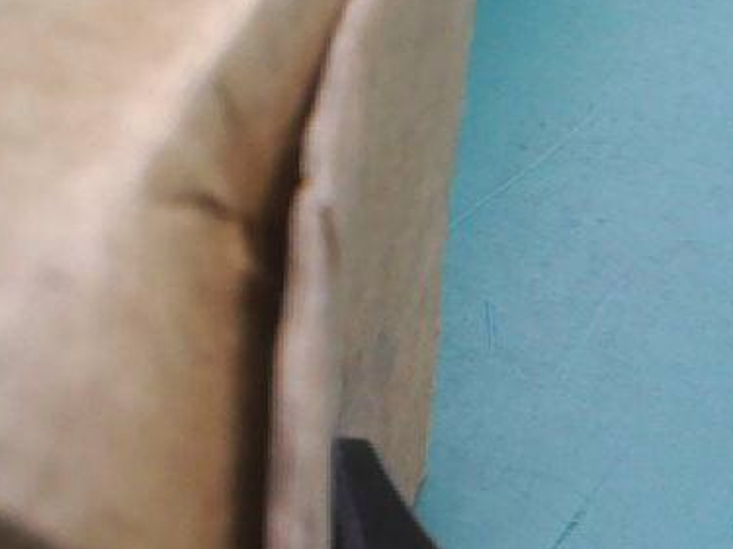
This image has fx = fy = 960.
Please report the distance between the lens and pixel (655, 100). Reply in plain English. In camera coordinates, pixel (655, 100) has a depth of 283 mm.
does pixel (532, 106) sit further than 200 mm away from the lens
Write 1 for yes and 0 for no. 1
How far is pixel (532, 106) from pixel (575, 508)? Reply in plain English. The distance of pixel (532, 106) from pixel (575, 508) is about 115 mm.
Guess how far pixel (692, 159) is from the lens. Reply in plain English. The camera's distance to pixel (692, 159) comes out to 274 mm.
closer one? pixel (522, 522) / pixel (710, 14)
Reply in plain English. Between pixel (522, 522) and pixel (710, 14), the one more in the foreground is pixel (522, 522).
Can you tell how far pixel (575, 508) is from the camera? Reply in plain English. The estimated depth of pixel (575, 508) from the camera is 235 mm.
